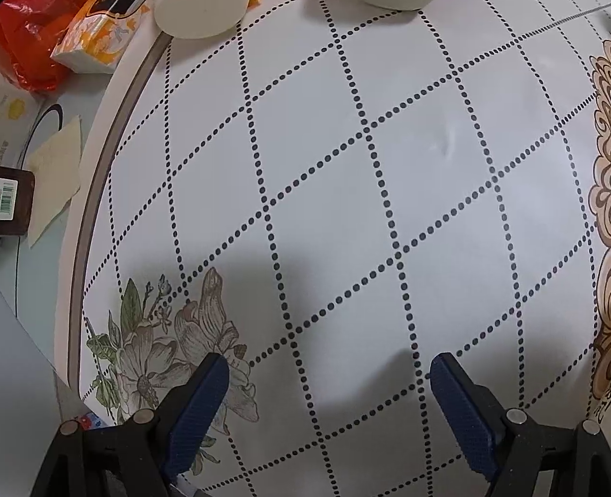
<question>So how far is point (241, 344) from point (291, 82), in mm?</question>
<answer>150 mm.</answer>
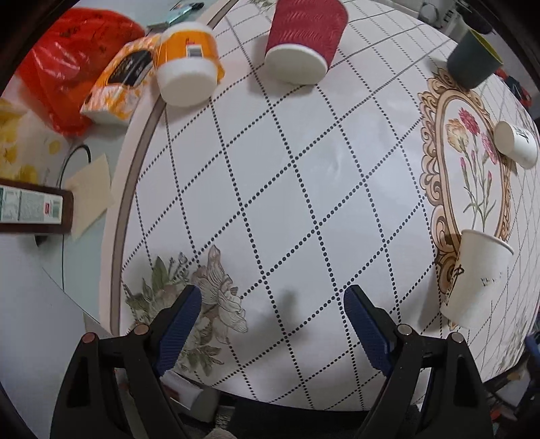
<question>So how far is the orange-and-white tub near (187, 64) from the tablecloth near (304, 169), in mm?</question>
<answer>157 mm.</answer>
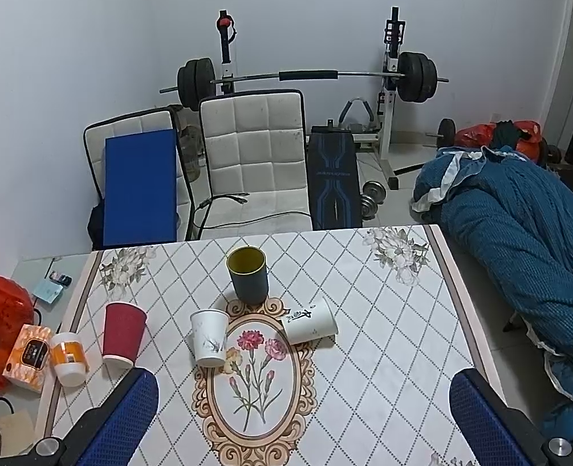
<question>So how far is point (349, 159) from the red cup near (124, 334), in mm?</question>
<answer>1797 mm.</answer>
